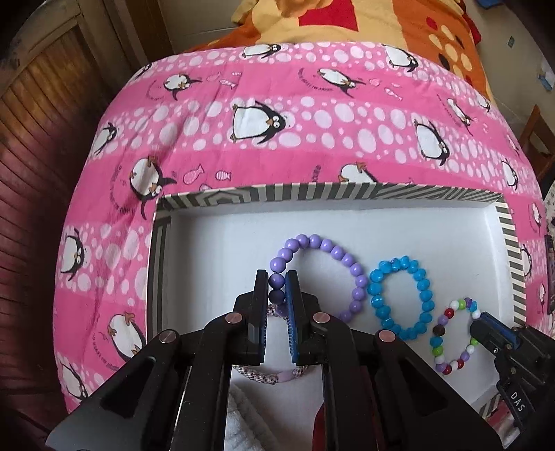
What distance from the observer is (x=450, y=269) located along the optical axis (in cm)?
14.0

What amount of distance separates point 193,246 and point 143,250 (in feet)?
0.148

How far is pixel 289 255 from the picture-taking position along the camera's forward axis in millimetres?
139

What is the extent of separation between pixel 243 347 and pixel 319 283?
0.087 m

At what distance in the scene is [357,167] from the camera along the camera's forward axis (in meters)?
0.173

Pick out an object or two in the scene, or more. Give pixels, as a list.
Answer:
- purple bead bracelet [323, 274]

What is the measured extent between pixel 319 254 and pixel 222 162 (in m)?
0.110

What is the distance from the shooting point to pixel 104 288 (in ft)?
0.437

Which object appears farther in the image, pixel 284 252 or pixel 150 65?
pixel 150 65

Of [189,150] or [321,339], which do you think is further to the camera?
[189,150]

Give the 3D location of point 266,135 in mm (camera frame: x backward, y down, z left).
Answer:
(-181, -82, 8)

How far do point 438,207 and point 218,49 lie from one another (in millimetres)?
340

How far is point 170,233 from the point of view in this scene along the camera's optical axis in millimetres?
137

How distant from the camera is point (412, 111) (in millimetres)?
181

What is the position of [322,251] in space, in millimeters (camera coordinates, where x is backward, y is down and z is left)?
(-147, 17, -34)

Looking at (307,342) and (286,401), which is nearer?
(307,342)

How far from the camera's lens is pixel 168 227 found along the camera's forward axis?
134 mm

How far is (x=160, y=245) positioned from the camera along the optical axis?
0.123m
